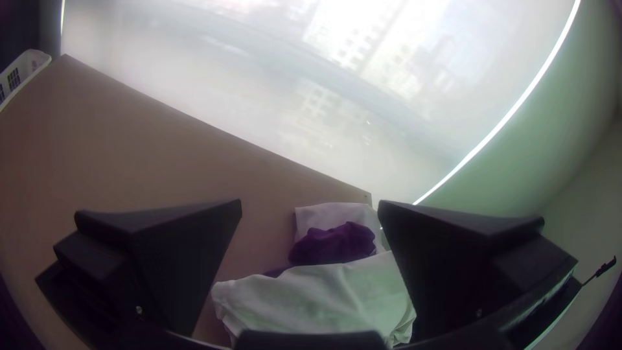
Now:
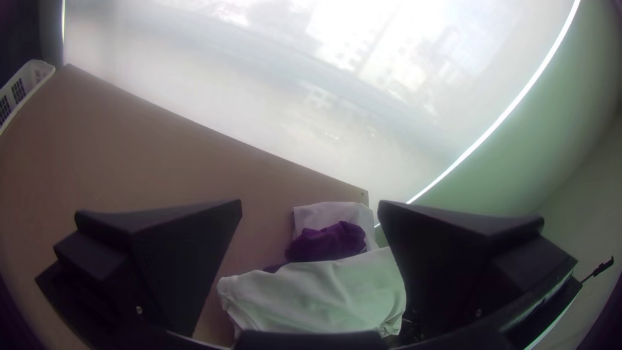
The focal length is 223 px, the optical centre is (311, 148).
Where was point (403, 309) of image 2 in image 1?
[415, 315]
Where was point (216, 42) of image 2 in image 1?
[217, 35]
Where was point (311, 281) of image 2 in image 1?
[319, 287]
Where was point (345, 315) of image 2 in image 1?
[356, 323]
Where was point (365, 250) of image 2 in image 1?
[374, 252]
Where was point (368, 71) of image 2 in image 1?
[374, 68]
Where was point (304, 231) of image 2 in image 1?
[311, 231]
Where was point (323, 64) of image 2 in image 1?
[327, 59]
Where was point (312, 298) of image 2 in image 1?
[320, 305]
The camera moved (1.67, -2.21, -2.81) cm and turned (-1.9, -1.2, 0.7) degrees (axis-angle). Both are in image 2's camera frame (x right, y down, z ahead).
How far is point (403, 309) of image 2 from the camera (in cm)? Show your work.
Match in image 1: (415, 315)
Lens distortion: too large to triangulate
Depth ≈ 30.2 cm
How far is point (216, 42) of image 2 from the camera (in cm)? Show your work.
Match in image 1: (217, 35)
Lens distortion: too large to triangulate
Depth ≈ 51.4 cm
